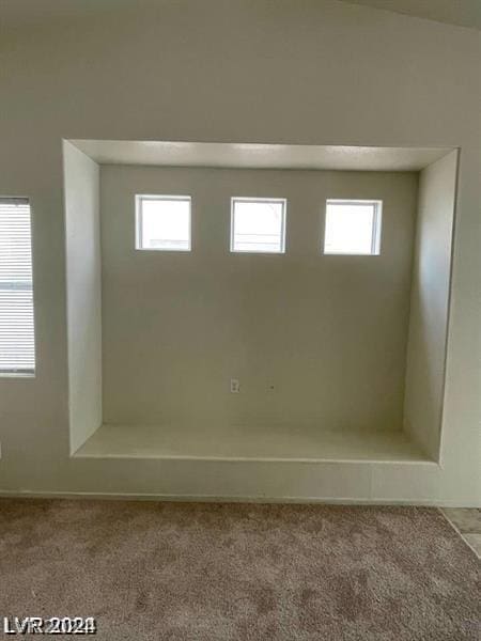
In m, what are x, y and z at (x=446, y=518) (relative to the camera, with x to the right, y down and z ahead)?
(1.36, 1.31, 2.22)

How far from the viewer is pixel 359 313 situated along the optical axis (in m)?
2.83

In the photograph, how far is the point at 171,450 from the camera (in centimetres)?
244

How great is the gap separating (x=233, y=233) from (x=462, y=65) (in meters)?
1.83

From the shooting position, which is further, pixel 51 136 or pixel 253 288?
pixel 253 288

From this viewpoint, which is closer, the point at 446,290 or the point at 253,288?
the point at 446,290

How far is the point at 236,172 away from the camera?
2721mm

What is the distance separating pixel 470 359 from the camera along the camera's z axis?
226 centimetres

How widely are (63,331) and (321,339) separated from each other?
6.46 ft

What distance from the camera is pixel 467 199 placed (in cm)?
219

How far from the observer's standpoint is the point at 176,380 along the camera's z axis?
2895mm

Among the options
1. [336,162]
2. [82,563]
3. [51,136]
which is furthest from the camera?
[336,162]

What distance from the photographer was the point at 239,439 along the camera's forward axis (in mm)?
2639

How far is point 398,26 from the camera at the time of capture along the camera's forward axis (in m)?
2.08

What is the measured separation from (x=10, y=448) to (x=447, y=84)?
3739 mm

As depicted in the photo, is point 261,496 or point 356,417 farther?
point 356,417

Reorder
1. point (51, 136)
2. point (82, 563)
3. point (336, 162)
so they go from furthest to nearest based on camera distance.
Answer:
point (336, 162) > point (51, 136) > point (82, 563)

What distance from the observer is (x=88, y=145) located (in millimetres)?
2262

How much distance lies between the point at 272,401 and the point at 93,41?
2840mm

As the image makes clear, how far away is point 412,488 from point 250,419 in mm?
1291

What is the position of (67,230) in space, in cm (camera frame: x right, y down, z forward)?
(-114, -60, 223)

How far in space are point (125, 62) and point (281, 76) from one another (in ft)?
3.21

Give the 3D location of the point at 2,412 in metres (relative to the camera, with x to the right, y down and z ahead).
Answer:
(-1.63, 0.63, 2.30)
